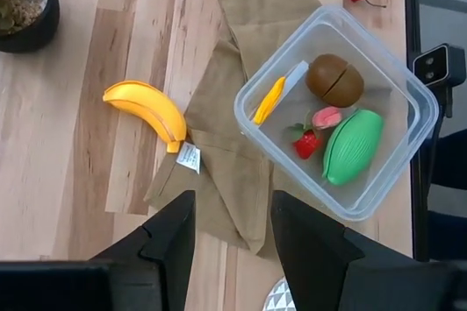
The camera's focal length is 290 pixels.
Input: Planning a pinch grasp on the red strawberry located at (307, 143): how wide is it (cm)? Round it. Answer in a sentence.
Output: To grasp the red strawberry located at (307, 143), the gripper must open about 3 cm.
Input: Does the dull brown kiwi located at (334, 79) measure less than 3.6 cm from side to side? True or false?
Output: false
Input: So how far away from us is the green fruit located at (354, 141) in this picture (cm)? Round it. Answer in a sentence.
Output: In camera coordinates, the green fruit located at (354, 141) has a depth of 30 cm.
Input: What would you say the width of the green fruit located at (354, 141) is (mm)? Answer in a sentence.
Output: The breadth of the green fruit located at (354, 141) is about 50 mm.
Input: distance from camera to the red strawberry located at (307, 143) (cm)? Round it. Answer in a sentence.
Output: The distance from the camera to the red strawberry located at (307, 143) is 31 cm.
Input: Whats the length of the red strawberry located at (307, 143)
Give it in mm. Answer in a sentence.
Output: Physically, the red strawberry located at (307, 143) is about 38 mm in length.
